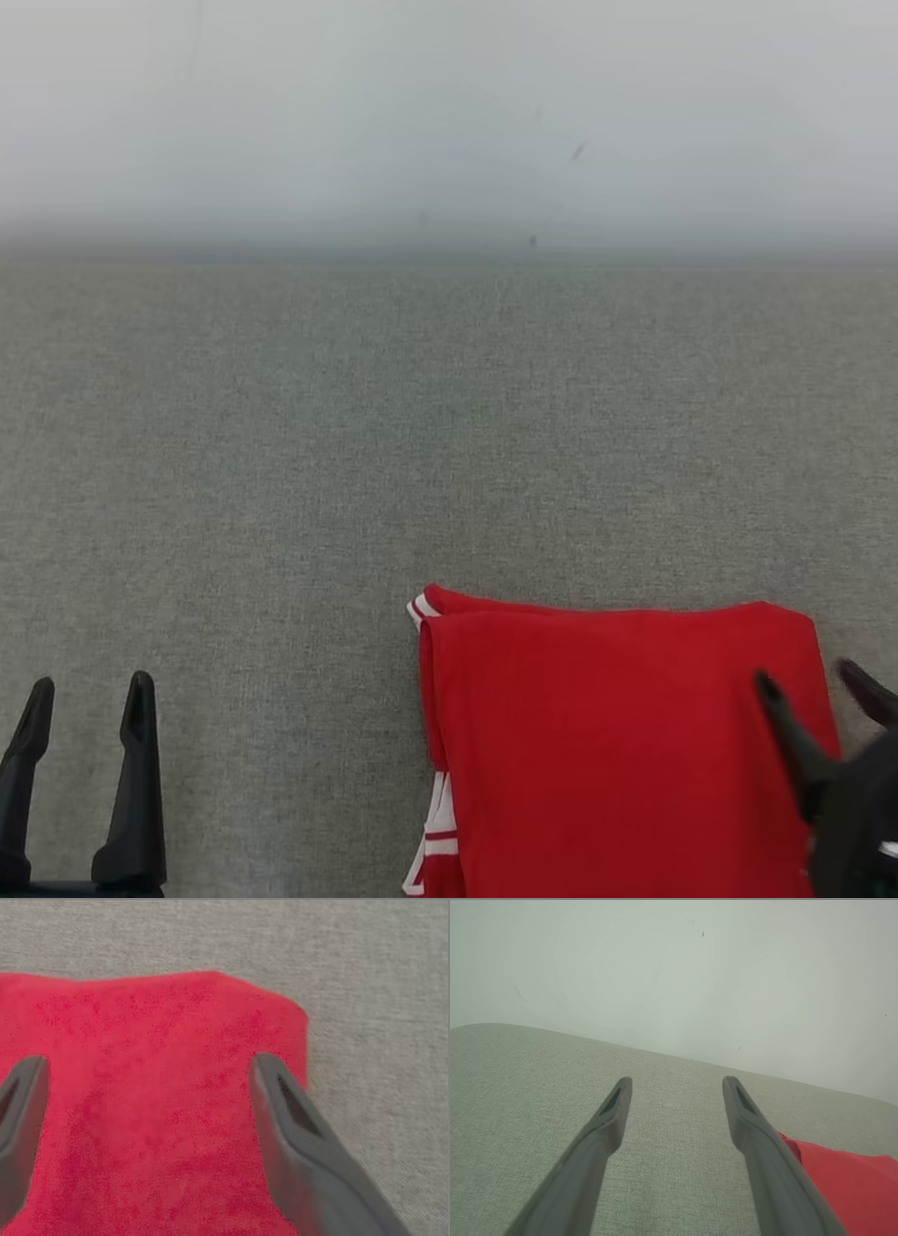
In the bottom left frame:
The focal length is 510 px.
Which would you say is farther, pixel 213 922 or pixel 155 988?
pixel 213 922

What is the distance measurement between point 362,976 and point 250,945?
0.044 metres

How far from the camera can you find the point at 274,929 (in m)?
0.202

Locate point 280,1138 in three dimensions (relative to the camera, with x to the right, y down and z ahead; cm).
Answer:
(0.9, 1.2, 8.8)

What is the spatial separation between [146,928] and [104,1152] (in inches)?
4.03

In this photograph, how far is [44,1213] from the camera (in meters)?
0.138

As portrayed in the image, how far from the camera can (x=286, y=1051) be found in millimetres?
161

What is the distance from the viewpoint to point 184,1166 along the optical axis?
0.144 meters

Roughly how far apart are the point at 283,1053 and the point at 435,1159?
0.057 m

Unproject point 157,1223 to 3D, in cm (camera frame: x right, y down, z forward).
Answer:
(-1.9, 4.3, 13.7)

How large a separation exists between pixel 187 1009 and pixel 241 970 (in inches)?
1.60

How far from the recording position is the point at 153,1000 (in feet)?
0.533

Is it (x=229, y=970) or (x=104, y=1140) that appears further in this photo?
(x=229, y=970)

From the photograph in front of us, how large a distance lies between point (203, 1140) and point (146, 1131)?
17 millimetres

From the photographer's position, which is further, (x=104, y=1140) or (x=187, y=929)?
(x=187, y=929)

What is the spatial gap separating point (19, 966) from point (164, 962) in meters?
0.062

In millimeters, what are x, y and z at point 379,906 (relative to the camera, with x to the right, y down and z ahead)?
(62, -65, 206)

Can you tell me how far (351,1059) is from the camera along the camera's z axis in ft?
0.582

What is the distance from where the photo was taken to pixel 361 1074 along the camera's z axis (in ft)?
0.575

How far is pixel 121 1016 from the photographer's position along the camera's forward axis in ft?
0.528

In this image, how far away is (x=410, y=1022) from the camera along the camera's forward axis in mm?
183
